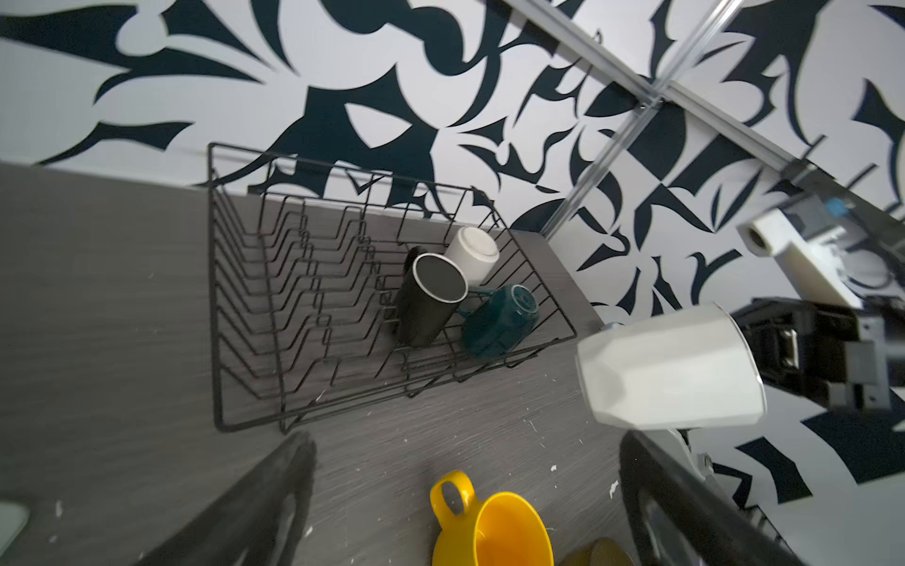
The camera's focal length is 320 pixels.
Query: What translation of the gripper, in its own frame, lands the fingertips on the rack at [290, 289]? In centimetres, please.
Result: 23.5 cm left, 12.9 cm down, 31.9 cm forward
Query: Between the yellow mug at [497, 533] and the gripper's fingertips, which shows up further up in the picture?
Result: the gripper's fingertips
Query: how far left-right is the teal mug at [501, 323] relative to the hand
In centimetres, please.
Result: 5.6 cm right
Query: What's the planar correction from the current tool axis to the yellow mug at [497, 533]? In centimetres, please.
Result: 3.8 cm right, 29.7 cm down
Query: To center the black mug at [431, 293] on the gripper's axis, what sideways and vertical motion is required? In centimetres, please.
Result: 3.5 cm left, 10.9 cm down
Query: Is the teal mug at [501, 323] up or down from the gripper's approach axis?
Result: down
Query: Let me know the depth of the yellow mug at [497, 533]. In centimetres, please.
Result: 33.6 cm
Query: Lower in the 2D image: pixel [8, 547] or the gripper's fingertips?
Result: pixel [8, 547]
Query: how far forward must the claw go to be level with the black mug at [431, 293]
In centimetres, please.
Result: 27.4 cm
